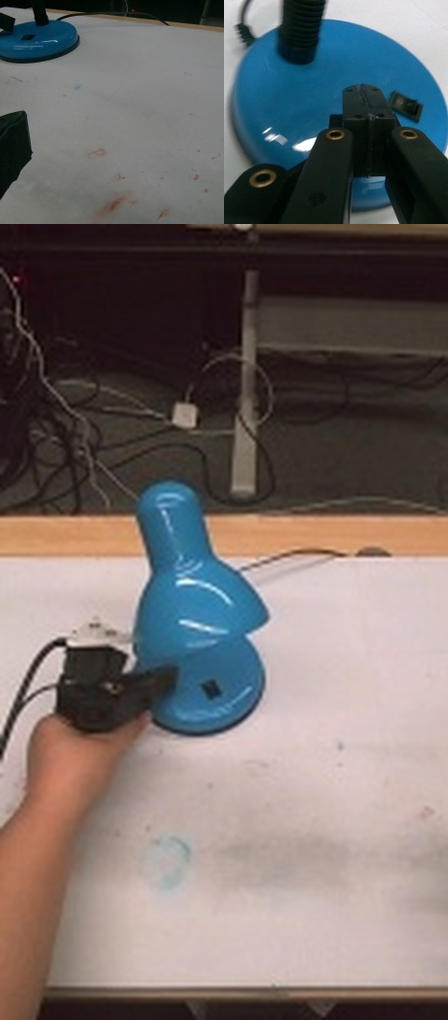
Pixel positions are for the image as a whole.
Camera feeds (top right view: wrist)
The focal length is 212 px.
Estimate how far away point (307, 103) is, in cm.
11.3
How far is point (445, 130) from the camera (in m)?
0.132
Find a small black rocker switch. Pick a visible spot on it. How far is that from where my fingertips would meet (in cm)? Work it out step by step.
Where the fingertips would meet: pixel (358, 107), depth ≈ 10.8 cm
Small black rocker switch: pixel (406, 104), depth ≈ 13.0 cm
Ahead = object depth - fingertip depth = 13.0 - 10.8 = 2.2 cm
Right of the fingertips ≈ 3.1 cm
Down from the fingertips ≈ -0.3 cm
Straight-line distance = √(ahead² + right² + down²) = √(2.2² + 3.1² + (-0.3)²) = 3.8 cm
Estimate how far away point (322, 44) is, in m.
0.143
